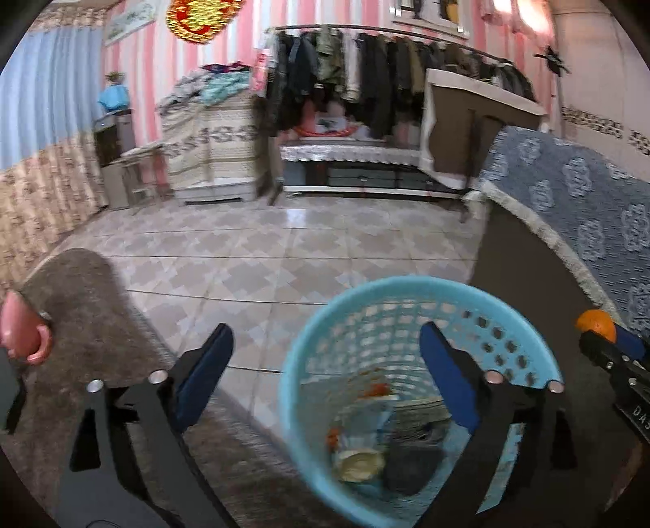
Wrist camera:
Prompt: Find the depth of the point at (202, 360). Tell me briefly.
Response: Around 7.9 cm.

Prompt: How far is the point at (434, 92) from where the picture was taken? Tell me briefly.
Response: The depth is 117.4 cm.

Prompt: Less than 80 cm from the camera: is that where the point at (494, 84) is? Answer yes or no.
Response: No.

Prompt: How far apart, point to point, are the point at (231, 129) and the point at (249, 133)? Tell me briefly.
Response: Looks like 13.2 cm.

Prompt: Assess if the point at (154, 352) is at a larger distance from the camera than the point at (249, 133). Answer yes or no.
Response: No.

